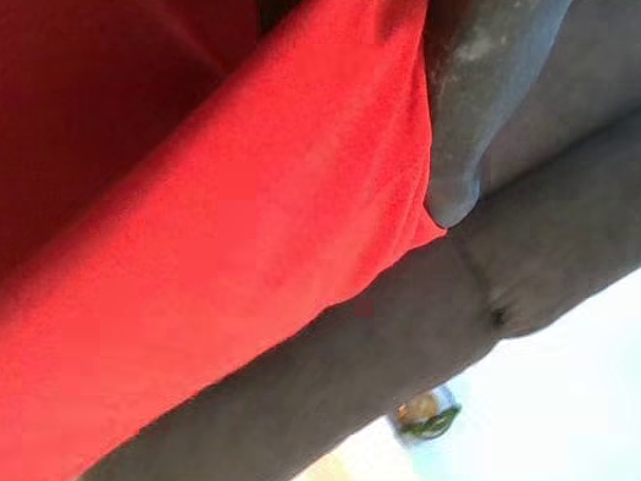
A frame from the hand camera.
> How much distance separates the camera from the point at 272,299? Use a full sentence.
The camera's distance to the point at 272,299 comes out to 6.8 cm.
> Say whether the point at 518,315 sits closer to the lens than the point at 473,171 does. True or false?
false
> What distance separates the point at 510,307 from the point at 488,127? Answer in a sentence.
The real-world distance between the point at 510,307 and the point at 488,127 is approximately 73.1 cm.
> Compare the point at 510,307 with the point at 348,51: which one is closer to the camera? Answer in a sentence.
Comparing the point at 510,307 with the point at 348,51, the nearer to the camera is the point at 348,51.
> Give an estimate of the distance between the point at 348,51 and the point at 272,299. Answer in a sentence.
Going straight from the point at 348,51 to the point at 272,299 covers 3.5 cm.
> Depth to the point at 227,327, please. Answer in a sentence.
The camera is separated from the point at 227,327 by 6.8 cm.
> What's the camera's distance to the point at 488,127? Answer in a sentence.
From the lens, the point at 488,127 is about 6.2 cm away.
